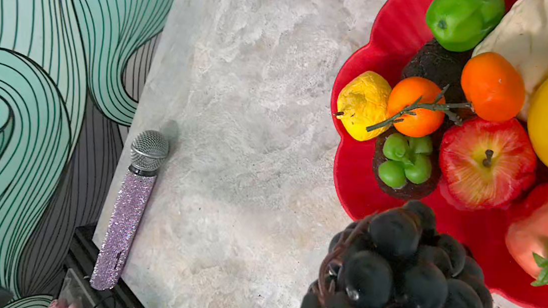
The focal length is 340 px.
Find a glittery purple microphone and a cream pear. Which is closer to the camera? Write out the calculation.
Glittery purple microphone: at (135, 197), depth ~ 50.0 cm
Cream pear: at (525, 37), depth ~ 23.4 cm
Compare the depths: 23.4 < 50.0
Closer to the camera: cream pear
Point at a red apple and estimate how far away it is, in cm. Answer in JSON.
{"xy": [485, 162], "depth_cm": 23.4}
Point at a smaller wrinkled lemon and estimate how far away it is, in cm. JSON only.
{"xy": [363, 104], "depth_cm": 27.8}
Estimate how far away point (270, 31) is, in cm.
45.3
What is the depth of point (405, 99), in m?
0.250
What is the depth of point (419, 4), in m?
0.302
